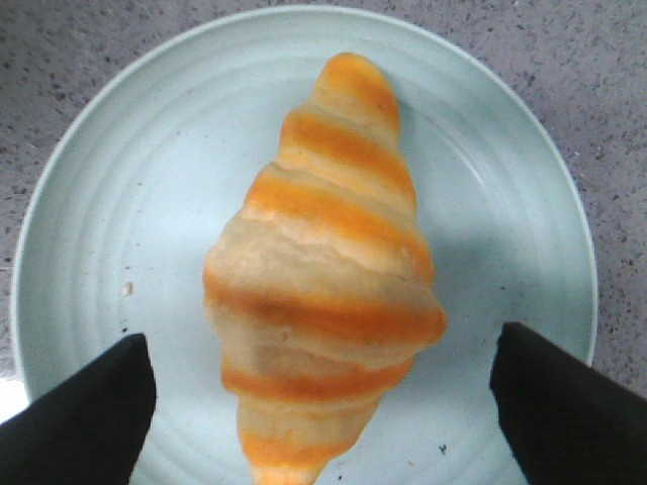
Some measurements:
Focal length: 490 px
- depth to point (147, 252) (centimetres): 18.5
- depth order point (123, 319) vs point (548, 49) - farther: point (548, 49)
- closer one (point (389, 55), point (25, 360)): point (25, 360)
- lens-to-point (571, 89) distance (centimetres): 23.0
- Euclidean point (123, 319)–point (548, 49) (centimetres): 21.6
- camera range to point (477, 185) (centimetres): 20.9
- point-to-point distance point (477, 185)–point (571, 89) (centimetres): 7.1
